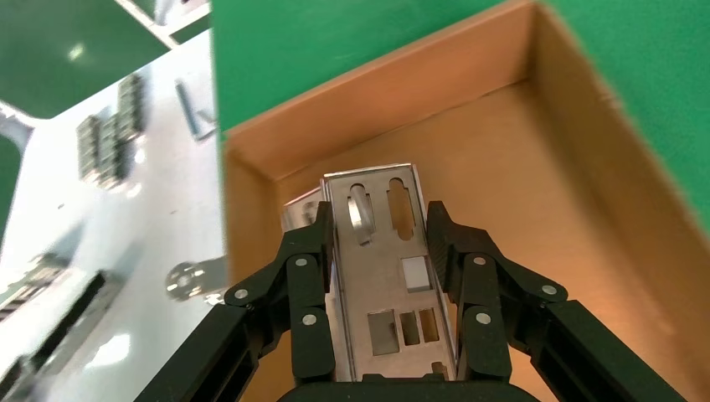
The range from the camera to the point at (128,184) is 18.9 inches.
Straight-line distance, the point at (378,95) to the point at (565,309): 6.1 inches.
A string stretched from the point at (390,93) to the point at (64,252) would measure 20.0 inches.
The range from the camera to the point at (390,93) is 8.5 inches.
